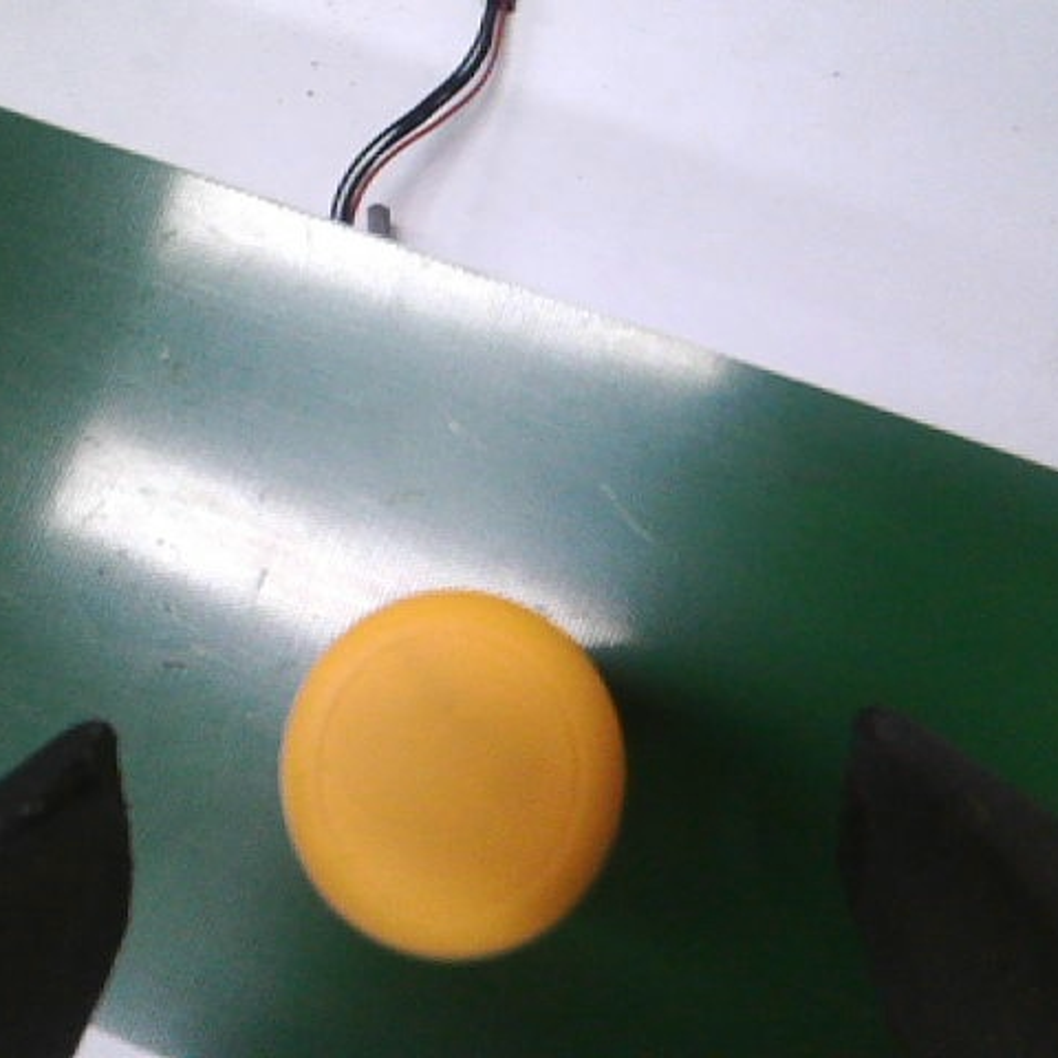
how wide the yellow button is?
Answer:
3.8 cm
